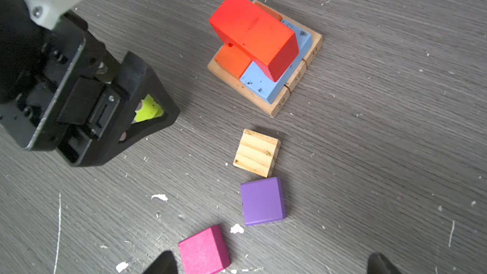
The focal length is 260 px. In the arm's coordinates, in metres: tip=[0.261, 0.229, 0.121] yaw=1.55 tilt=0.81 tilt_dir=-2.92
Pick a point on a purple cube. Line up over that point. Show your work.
Purple cube: pixel (262, 201)
Going straight down, the gripper lands at: (307, 234)
Error right in the image ~ -0.030 m
Error up in the image ~ 0.022 m
Image right, in the arm's axes = (cos(yaw), sin(yaw)) = (cos(1.55), sin(1.55)) = (0.021, 1.000)
Image up, in the arm's axes = (-sin(yaw), cos(yaw)) = (-1.000, 0.021)
Move = error right * image right + error up * image up = -0.030 * (0.021, 1.000) + 0.022 * (-1.000, 0.021) = (-0.023, -0.030) m
Target = tip + move = (0.261, 0.229) + (-0.023, -0.030) = (0.238, 0.199) m
Distance to move = sqrt((-0.023)**2 + (-0.030)**2) = 0.038 m
Lined up before moving (within 0.02 m)? 0.038 >= 0.02, so no
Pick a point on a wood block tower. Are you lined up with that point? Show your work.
Wood block tower: pixel (262, 51)
Going straight down, the gripper lands at: (307, 234)
Error right in the image ~ -0.017 m
Error up in the image ~ 0.111 m
Image right, in the arm's axes = (cos(yaw), sin(yaw)) = (cos(1.55), sin(1.55)) = (0.021, 1.000)
Image up, in the arm's axes = (-sin(yaw), cos(yaw)) = (-1.000, 0.021)
Move = error right * image right + error up * image up = -0.017 * (0.021, 1.000) + 0.111 * (-1.000, 0.021) = (-0.111, -0.015) m
Target = tip + move = (0.261, 0.229) + (-0.111, -0.015) = (0.150, 0.214) m
Distance to move = sqrt((-0.111)**2 + (-0.015)**2) = 0.112 m
Lined up (within 0.02 m)? 0.112 >= 0.02, so no
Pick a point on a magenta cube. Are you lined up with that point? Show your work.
Magenta cube: pixel (203, 255)
Going straight down, the gripper lands at: (307, 234)
Error right in the image ~ -0.076 m
Error up in the image ~ -0.014 m
Image right, in the arm's axes = (cos(yaw), sin(yaw)) = (cos(1.55), sin(1.55)) = (0.021, 1.000)
Image up, in the arm's axes = (-sin(yaw), cos(yaw)) = (-1.000, 0.021)
Move = error right * image right + error up * image up = -0.076 * (0.021, 1.000) + (-0.014) * (-1.000, 0.021) = (0.012, -0.076) m
Target = tip + move = (0.261, 0.229) + (0.012, -0.076) = (0.273, 0.153) m
Distance to move = sqrt(0.012**2 + (-0.076)**2) = 0.077 m
Lined up (within 0.02 m)? 0.077 >= 0.02, so no
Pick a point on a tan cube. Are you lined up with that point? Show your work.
Tan cube: pixel (256, 152)
Going straight down, the gripper lands at: (307, 234)
Error right in the image ~ -0.035 m
Error up in the image ~ 0.056 m
Image right, in the arm's axes = (cos(yaw), sin(yaw)) = (cos(1.55), sin(1.55)) = (0.021, 1.000)
Image up, in the arm's axes = (-sin(yaw), cos(yaw)) = (-1.000, 0.021)
Move = error right * image right + error up * image up = -0.035 * (0.021, 1.000) + 0.056 * (-1.000, 0.021) = (-0.057, -0.034) m
Target = tip + move = (0.261, 0.229) + (-0.057, -0.034) = (0.204, 0.195) m
Distance to move = sqrt((-0.057)**2 + (-0.034)**2) = 0.066 m
Lined up (within 0.02 m)? 0.066 >= 0.02, so no
